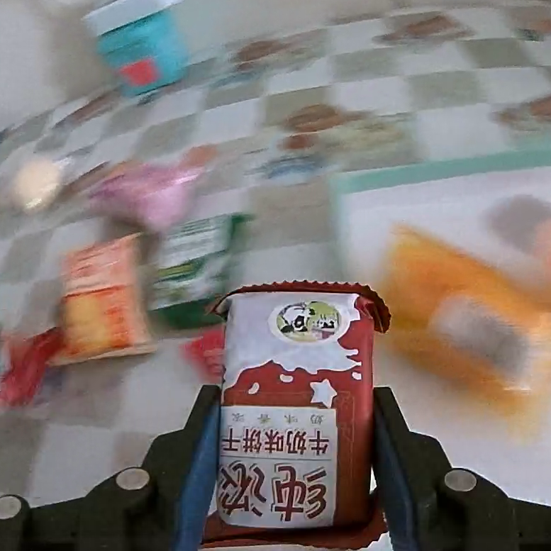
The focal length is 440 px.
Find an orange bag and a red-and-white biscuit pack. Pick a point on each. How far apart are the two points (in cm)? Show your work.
Orange bag: at (474, 321), depth: about 17.0 cm
Red-and-white biscuit pack: at (294, 413), depth: about 10.6 cm
Gap in the image plane: about 7.8 cm
Depth gap = 17.0 - 10.6 = 6.4 cm
Distance = sqrt(gap in the image plane^2 + depth gap^2) = sqrt(7.8^2 + 6.4^2) = 10.1 cm
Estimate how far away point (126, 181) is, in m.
0.316
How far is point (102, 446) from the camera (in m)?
0.238
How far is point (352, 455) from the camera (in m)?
0.101
